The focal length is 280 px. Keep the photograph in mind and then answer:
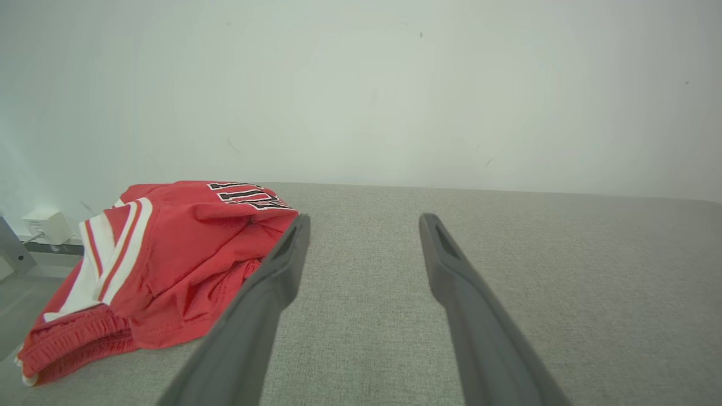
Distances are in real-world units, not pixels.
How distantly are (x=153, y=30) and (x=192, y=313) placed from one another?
59.1 cm

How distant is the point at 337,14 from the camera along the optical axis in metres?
0.49

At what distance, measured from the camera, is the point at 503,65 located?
0.52 m

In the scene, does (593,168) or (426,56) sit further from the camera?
(593,168)

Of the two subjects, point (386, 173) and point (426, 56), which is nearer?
point (426, 56)

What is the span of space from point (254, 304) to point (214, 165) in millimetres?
666

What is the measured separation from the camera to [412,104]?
56.1cm

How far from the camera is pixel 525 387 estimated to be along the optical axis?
51mm

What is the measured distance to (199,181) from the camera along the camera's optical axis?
305 mm

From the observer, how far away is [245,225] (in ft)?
0.94

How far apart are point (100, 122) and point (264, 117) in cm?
39.0

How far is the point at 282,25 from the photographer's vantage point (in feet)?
1.64

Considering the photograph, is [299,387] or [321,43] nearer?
[299,387]

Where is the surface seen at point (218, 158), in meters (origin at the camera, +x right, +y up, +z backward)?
(-0.333, 0.133, -0.629)

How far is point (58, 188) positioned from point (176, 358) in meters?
0.83

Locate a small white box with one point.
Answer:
(47, 224)

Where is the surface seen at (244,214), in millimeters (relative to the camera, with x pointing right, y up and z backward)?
(-113, 1, -262)

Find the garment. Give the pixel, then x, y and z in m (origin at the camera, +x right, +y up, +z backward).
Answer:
[163,265], at (-0.157, -0.039, -0.212)

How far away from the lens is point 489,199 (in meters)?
0.44
